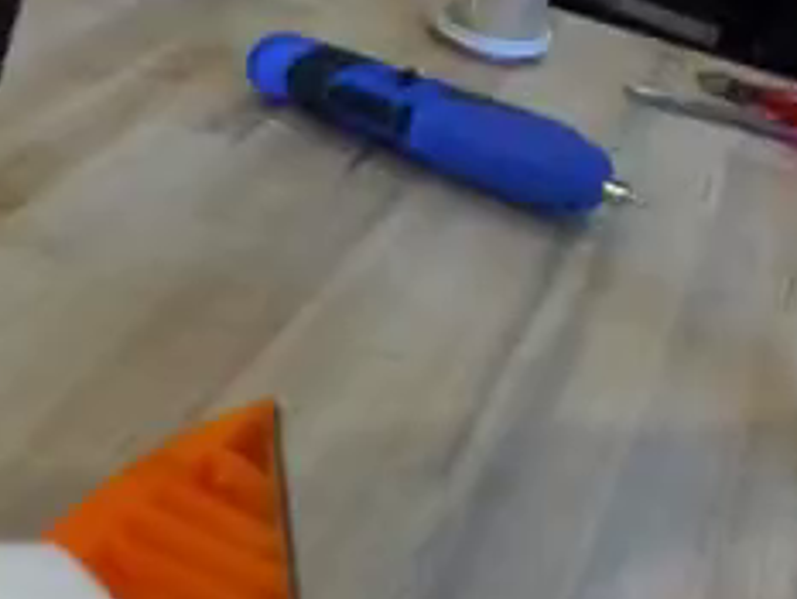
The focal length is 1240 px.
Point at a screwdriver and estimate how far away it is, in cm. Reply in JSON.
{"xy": [463, 135], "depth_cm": 63.0}
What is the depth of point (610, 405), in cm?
51.1
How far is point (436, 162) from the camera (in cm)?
64.5
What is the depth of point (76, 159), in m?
0.61
